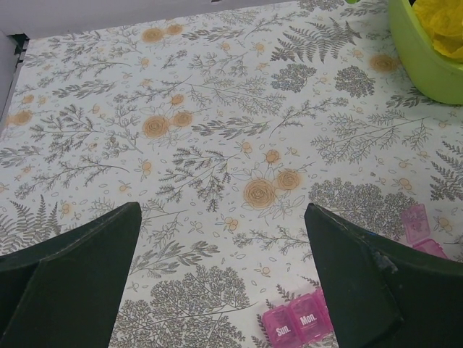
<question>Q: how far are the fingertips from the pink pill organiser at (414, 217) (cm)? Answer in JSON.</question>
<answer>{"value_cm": 28.4}</answer>
